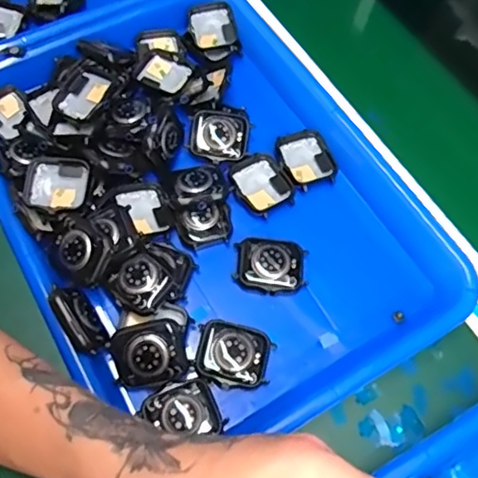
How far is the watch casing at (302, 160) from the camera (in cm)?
41.2
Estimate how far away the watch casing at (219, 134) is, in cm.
41.4
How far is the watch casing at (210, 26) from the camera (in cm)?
45.8
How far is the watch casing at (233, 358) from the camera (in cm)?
34.2
